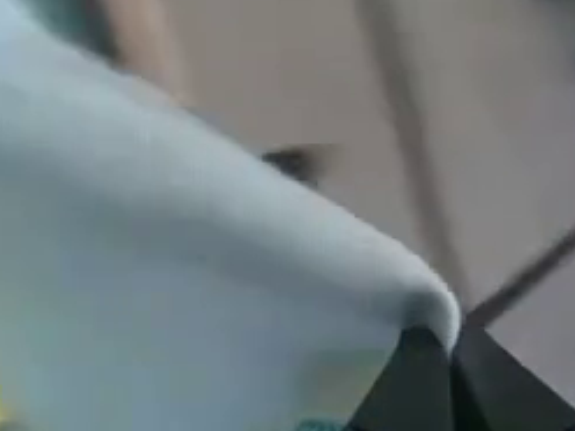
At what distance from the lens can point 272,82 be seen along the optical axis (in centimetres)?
152.2

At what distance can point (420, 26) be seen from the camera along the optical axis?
1901 millimetres

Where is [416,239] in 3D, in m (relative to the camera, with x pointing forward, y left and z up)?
(1.819, -0.319, -0.060)

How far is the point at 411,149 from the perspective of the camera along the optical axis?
1834mm

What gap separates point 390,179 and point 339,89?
0.833ft

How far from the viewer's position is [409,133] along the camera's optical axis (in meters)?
1.832

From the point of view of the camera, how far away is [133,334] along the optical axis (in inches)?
6.28

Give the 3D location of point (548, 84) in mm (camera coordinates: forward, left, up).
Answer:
(2392, -856, 429)

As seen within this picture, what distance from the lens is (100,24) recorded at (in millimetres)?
294

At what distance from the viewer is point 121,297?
15.8 centimetres

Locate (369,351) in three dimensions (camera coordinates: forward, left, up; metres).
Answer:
(0.125, -0.014, -0.023)

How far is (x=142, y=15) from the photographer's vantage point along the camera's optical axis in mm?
309

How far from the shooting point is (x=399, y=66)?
72.09 inches
